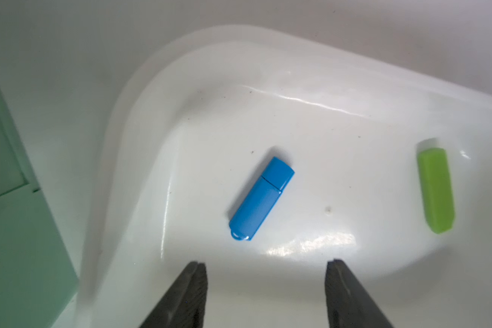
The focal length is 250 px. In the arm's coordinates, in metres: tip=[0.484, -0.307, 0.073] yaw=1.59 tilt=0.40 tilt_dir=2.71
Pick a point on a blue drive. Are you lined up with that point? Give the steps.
Blue drive: pixel (263, 195)
Going straight down, the gripper lands at: (251, 204)
Error right in the image: about 0.007 m
Error up in the image: about 0.004 m
Image right, in the arm's axes = (cos(yaw), sin(yaw)) = (cos(1.59), sin(1.59)) = (-0.019, 1.000)
Image up, in the arm's axes = (-sin(yaw), cos(yaw)) = (-1.000, -0.019)
Move = error right * image right + error up * image up = 0.007 * (-0.019, 1.000) + 0.004 * (-1.000, -0.019) = (-0.004, 0.007) m
New position = tip + move = (0.484, -0.307) + (-0.004, 0.007) = (0.480, -0.300) m
Length of the move = sqrt((-0.004)^2 + 0.007^2) = 0.008 m
Lined up (within 0.02 m)? 0.008 < 0.02, so yes
